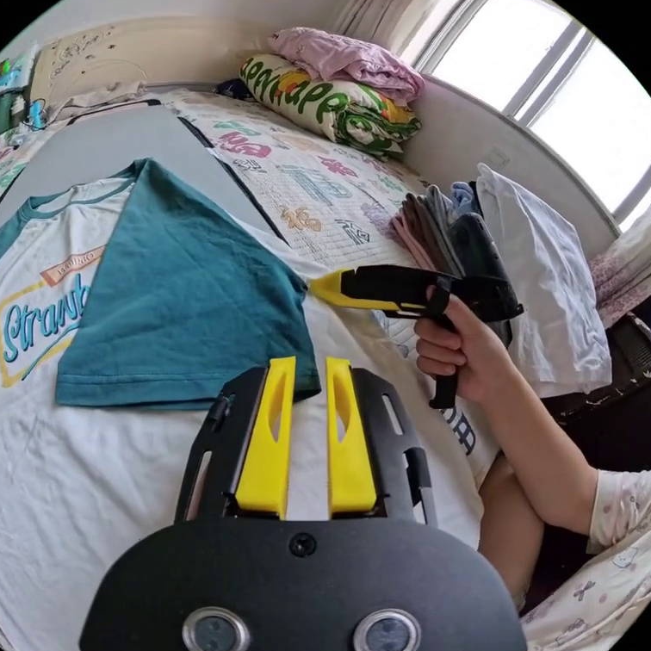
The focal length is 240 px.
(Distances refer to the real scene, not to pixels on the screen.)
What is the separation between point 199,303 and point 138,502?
179mm

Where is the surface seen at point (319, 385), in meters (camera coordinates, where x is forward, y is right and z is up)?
(0.213, -0.005, -0.053)

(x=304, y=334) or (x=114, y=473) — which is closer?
(x=114, y=473)

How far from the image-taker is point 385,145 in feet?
3.602

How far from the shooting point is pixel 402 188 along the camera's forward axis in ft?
2.958

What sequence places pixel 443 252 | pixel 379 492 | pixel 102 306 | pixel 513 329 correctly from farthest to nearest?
pixel 443 252 > pixel 513 329 > pixel 102 306 > pixel 379 492

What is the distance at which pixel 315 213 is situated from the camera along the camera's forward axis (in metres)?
0.430

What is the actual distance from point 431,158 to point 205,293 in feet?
4.872

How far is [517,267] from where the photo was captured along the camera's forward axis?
33.7 centimetres

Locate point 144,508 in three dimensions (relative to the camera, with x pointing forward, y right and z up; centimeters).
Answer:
(11.1, -13.2, -13.0)

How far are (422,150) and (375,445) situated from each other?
160.6 centimetres

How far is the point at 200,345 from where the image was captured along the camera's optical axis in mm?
191

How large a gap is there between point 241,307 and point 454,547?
230 millimetres

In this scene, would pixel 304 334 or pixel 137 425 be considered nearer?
pixel 137 425

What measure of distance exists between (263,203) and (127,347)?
0.315m

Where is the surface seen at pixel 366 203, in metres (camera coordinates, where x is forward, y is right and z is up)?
(0.572, 0.105, 0.307)

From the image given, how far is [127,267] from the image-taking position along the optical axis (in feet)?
0.651

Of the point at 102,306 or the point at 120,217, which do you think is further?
the point at 120,217

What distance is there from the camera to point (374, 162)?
100.2 cm

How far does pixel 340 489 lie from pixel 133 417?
17.6 centimetres

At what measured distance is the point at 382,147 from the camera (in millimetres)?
1106

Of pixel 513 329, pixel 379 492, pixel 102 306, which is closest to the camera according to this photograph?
pixel 379 492

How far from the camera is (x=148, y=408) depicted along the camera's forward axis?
0.495 feet
